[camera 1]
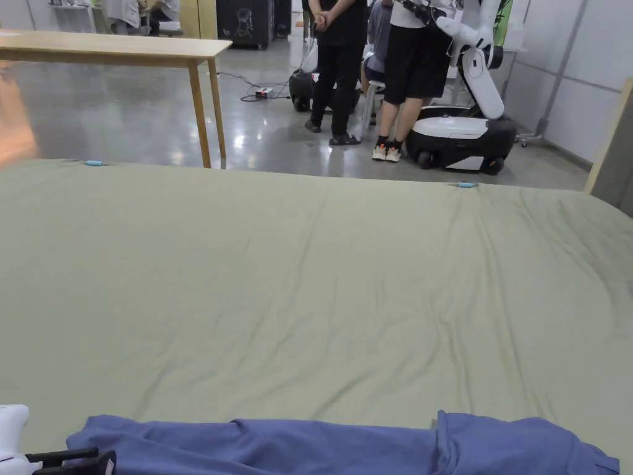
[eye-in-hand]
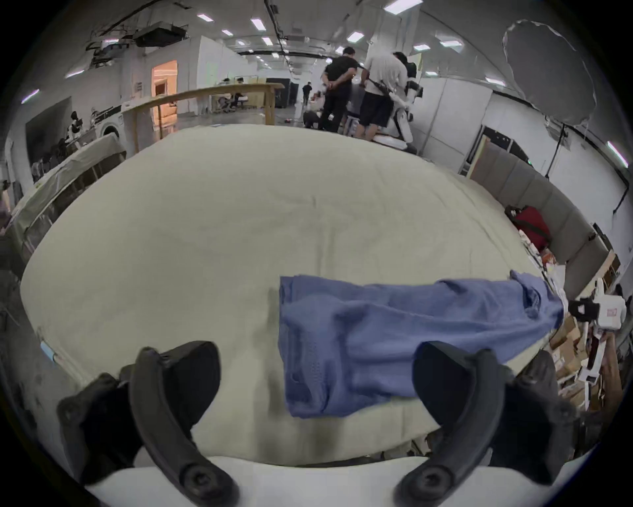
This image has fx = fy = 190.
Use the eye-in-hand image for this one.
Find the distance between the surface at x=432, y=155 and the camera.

260.5 centimeters.

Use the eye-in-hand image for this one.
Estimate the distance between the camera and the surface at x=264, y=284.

18.8 centimeters.

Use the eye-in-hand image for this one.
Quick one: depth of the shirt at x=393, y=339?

15.2 centimeters.

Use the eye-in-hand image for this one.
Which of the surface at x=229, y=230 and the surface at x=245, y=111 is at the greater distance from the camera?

The surface at x=245, y=111.

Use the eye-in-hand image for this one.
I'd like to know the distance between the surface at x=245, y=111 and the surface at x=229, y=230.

704.4 centimeters.

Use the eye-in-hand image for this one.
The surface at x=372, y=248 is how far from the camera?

25.5 centimeters.

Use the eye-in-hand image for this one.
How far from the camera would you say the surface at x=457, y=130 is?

192.0 centimeters.

